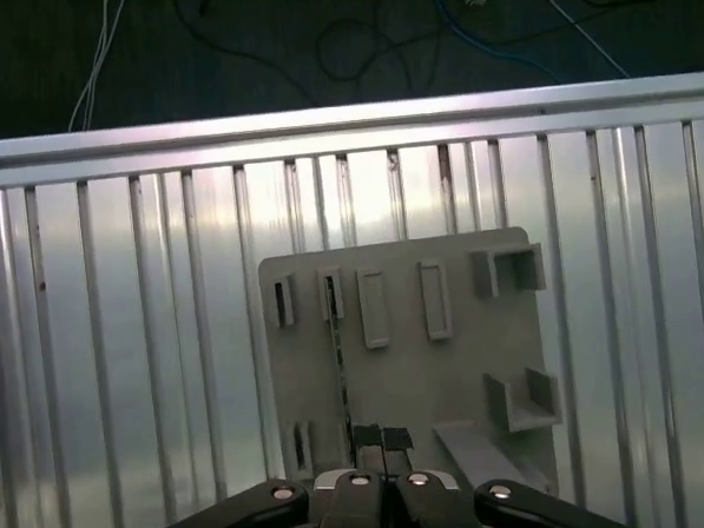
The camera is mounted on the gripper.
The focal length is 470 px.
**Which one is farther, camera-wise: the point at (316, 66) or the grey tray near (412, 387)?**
The point at (316, 66) sits farther back.

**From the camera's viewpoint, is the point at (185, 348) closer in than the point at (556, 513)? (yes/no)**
No

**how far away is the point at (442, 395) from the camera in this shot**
The depth is 35.4 centimetres.

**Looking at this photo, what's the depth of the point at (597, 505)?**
36.6 centimetres.

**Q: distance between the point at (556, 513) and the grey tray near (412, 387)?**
Somewhere around 25.0 centimetres.

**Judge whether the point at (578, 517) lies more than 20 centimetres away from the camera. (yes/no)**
No

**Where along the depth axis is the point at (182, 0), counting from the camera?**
Its depth is about 114.7 centimetres.

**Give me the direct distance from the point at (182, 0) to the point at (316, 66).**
My estimate is 37.2 centimetres.

